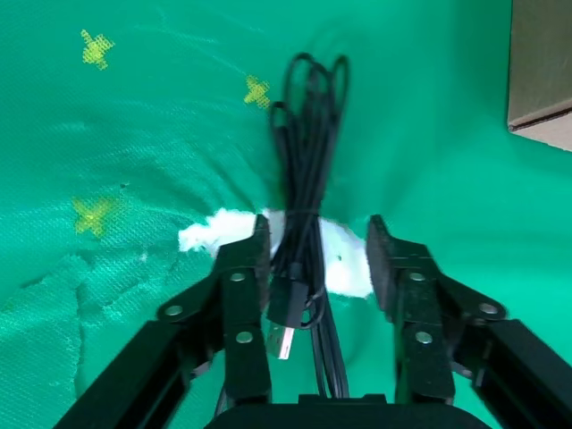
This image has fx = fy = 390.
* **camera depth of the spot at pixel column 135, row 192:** 0.162 metres
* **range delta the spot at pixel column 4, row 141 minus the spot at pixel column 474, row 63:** -0.065 metres
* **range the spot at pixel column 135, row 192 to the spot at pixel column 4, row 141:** 0.051 metres
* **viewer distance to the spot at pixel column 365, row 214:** 0.190 metres
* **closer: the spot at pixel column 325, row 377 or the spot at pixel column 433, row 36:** the spot at pixel column 325, row 377
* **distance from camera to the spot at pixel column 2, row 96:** 0.152 metres
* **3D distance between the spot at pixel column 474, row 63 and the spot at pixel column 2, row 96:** 0.228 metres
